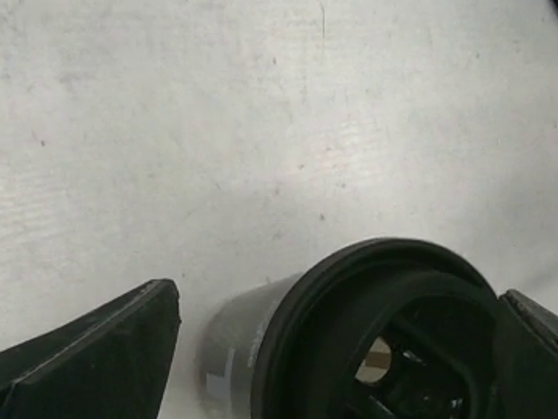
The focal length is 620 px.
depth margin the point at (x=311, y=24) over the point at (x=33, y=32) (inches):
2
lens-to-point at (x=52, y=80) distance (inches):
9
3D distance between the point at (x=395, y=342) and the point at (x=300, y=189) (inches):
5
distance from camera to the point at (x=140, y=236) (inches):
10
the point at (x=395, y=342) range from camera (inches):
6
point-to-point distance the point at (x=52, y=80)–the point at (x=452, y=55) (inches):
8
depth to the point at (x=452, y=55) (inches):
13
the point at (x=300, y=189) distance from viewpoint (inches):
11
